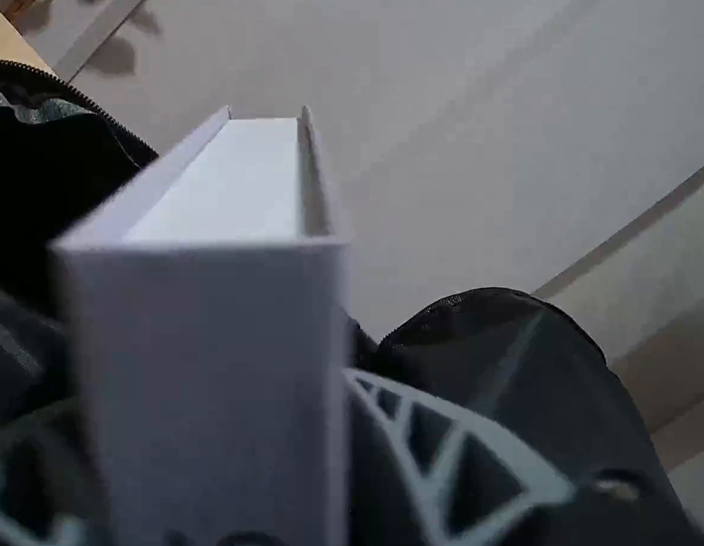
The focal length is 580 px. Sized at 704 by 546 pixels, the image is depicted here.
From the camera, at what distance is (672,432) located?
1898mm

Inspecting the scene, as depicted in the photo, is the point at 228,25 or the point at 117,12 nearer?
the point at 117,12

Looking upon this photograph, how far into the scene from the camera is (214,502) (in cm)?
7.8

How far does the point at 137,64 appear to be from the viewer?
5.058 feet

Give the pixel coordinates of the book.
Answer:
(212, 369)

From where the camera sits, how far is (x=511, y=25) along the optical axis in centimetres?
149.5

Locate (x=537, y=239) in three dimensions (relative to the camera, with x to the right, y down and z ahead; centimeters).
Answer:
(48.2, -8.1, 153.3)

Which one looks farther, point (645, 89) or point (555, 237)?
point (555, 237)

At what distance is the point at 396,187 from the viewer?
1.496 m

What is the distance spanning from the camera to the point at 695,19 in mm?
1313

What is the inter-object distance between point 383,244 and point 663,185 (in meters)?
0.711

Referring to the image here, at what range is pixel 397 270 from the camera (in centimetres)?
158.3

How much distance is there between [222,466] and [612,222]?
159.1 centimetres

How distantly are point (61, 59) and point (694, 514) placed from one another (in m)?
2.341

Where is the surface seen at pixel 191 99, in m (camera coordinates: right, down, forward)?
(-0.448, -0.492, 1.581)

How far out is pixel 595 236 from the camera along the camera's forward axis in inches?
59.87

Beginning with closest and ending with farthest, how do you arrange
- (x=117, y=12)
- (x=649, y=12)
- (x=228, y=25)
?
(x=649, y=12) → (x=117, y=12) → (x=228, y=25)

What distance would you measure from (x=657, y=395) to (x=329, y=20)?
1.545m
